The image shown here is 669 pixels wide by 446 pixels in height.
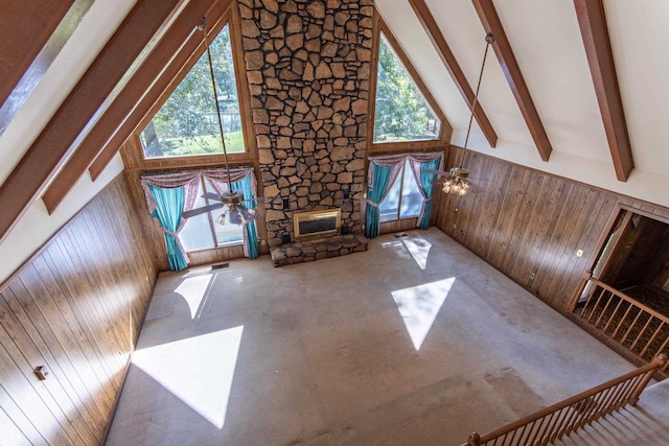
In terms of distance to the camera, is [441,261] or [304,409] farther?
[441,261]

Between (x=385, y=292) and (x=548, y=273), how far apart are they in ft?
9.69

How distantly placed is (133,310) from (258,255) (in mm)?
2645

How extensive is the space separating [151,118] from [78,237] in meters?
2.61

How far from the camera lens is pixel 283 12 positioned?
5.07 meters

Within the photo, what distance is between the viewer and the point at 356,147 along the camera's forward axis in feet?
21.5

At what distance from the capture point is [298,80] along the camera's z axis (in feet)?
18.4

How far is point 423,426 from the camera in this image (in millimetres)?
3586

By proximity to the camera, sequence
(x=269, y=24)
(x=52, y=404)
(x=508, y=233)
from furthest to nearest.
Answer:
1. (x=508, y=233)
2. (x=269, y=24)
3. (x=52, y=404)

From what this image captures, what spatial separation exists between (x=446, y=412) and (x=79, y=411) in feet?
13.3

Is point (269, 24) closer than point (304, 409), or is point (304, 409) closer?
point (304, 409)

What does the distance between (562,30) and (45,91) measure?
4.60m

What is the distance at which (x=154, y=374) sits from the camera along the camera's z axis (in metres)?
4.23

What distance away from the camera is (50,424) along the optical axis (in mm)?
2621

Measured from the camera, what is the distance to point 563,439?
3.07 metres

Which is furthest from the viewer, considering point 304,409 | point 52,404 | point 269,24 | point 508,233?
point 508,233

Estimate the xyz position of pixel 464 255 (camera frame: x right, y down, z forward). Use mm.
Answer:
(3003, 748, 7004)

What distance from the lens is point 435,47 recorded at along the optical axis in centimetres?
511

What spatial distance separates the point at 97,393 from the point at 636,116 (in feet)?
22.9

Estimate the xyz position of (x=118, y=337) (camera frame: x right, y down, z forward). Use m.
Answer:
(-2.92, 1.56, 4.11)

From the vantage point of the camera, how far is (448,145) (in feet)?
24.4

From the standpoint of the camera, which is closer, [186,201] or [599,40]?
[599,40]

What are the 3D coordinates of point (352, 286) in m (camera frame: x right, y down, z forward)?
(0.36, 1.25, 5.94)
